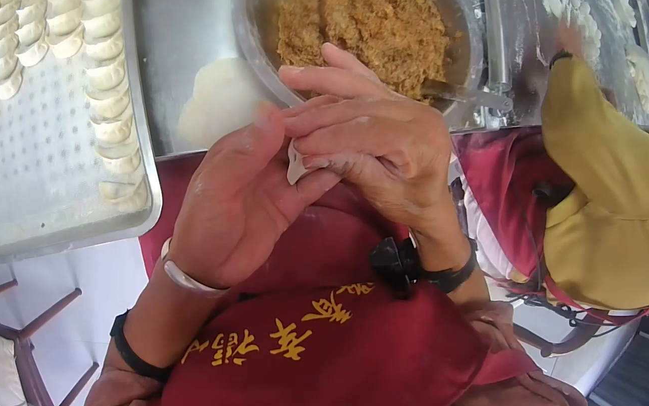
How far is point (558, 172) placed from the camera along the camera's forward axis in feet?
1.540

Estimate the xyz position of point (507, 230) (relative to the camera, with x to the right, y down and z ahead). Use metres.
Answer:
(0.344, 0.058, 0.507)

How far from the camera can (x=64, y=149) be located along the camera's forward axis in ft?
0.901

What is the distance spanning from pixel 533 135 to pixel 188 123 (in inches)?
26.60

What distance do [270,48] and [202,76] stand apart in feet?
0.277

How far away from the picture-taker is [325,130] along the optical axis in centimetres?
17.6

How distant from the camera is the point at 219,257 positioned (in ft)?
0.591

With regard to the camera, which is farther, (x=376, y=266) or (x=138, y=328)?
(x=376, y=266)

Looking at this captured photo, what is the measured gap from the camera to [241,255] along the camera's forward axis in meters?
0.196

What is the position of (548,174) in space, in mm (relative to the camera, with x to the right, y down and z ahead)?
(429, -41, 475)

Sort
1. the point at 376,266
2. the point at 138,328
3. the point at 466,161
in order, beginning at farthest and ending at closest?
the point at 466,161, the point at 376,266, the point at 138,328

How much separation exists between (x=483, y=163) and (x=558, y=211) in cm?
17.6

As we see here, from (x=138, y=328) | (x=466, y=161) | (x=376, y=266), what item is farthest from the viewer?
(x=466, y=161)

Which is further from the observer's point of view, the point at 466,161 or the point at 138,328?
the point at 466,161

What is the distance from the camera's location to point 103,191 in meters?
0.280

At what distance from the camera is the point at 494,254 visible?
55.6 centimetres

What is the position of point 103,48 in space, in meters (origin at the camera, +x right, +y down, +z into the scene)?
(-0.250, -0.175, 0.255)

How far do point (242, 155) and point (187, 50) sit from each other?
0.787 feet

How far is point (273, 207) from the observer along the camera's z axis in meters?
0.213

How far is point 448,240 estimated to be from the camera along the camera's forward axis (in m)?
0.240

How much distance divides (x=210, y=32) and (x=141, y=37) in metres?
0.089

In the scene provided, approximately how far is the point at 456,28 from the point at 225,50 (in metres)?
0.289
